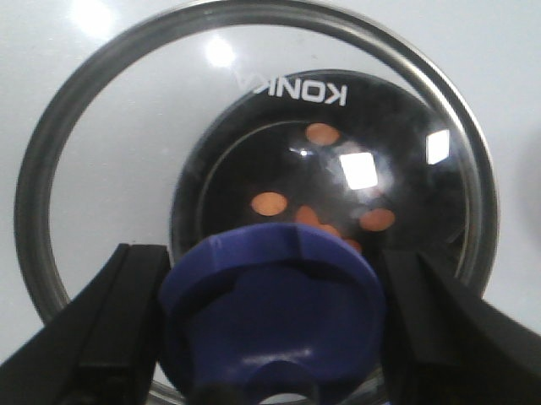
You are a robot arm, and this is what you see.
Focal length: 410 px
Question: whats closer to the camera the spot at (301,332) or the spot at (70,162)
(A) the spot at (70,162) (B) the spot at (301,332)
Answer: (B)

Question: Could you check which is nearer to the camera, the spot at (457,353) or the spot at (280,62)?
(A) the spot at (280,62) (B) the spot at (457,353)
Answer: (B)

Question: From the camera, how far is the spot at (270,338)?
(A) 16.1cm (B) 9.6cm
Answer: (B)

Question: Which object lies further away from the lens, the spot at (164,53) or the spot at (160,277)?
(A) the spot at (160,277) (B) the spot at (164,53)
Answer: (B)

